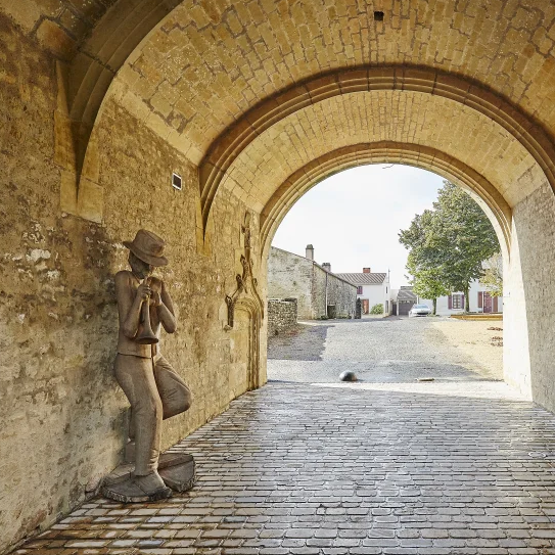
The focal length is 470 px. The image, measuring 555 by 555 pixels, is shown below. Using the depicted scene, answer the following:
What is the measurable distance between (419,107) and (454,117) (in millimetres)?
540

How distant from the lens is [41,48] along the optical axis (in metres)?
3.48

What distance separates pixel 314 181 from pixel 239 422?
5.17 m

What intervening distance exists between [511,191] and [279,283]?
15829 millimetres

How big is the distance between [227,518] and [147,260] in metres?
2.07

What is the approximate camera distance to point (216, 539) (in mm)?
3076

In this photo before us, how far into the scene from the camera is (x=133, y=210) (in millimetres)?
4675

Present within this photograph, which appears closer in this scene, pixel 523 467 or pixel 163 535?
pixel 163 535

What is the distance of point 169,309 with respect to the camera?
4122 mm

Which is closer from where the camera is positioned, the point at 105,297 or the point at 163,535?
the point at 163,535

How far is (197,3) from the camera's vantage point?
425cm

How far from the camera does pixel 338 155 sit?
362 inches

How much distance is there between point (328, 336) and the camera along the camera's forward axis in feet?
58.5

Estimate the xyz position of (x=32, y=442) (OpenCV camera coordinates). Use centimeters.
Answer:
(-165, 111, 317)

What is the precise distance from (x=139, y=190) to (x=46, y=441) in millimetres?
2528

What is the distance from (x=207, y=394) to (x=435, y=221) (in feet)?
77.0

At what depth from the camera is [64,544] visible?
9.97 feet

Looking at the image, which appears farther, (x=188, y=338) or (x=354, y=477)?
(x=188, y=338)

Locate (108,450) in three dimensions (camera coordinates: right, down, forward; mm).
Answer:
(-1462, 1499, 4086)

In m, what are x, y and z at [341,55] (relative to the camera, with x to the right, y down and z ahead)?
(0.80, -2.75, 5.97)

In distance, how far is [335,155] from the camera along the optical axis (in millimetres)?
9191

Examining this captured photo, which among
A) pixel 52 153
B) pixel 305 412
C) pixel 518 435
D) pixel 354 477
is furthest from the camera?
pixel 305 412

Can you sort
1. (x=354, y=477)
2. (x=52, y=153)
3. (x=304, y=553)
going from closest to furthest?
(x=304, y=553)
(x=52, y=153)
(x=354, y=477)
